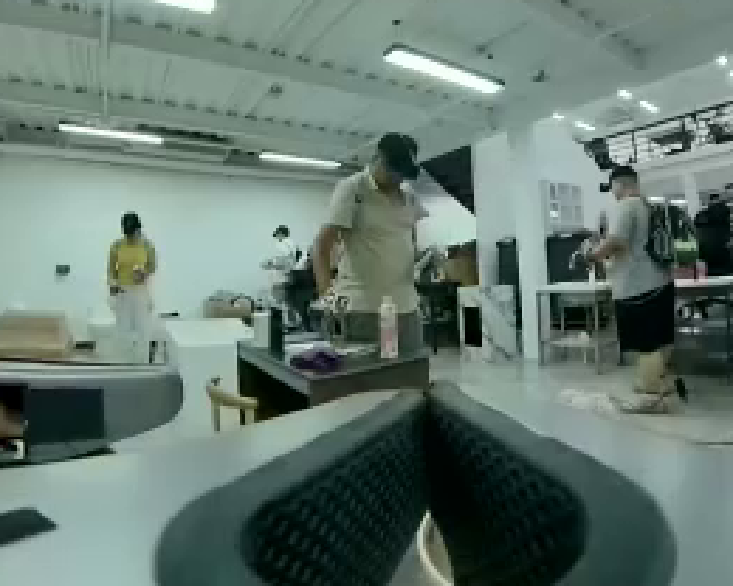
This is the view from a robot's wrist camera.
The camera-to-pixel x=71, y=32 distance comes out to 2.43 m.
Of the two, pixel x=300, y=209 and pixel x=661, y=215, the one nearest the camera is pixel x=661, y=215.
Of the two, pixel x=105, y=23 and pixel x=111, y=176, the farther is pixel x=111, y=176.
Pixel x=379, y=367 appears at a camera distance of 1.43 m.
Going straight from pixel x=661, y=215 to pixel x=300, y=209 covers 4.78 m.
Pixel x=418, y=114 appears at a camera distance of 4.63 m.
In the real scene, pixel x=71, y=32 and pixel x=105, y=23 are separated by 0.44 m, point to point.
